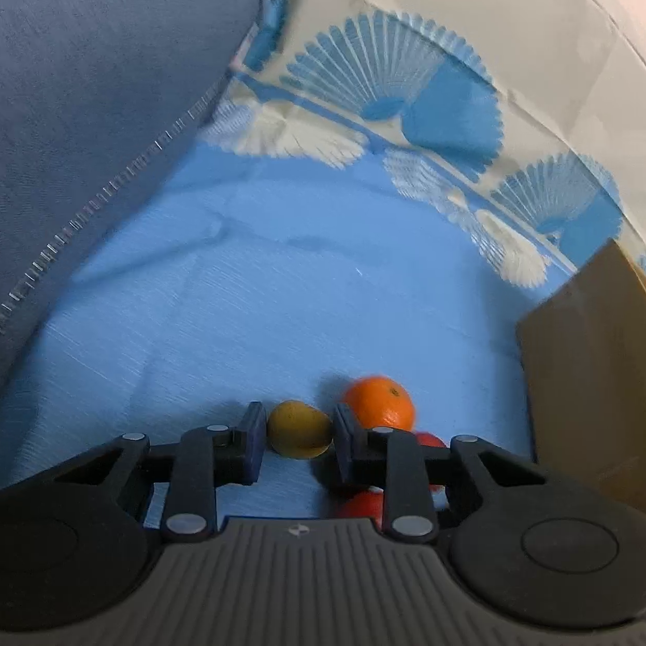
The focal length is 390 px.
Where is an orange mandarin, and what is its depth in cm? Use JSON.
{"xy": [379, 401], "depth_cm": 18.1}
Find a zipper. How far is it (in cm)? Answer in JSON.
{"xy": [47, 255], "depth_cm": 14.2}
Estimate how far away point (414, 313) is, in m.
0.279
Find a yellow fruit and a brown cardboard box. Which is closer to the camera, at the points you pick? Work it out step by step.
Yellow fruit: pixel (299, 428), depth ≈ 14.7 cm
Brown cardboard box: pixel (613, 387), depth ≈ 20.6 cm
Depths: 14.7 < 20.6
Closer to the camera: yellow fruit
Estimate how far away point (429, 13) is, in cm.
31.2
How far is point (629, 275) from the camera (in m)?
0.221
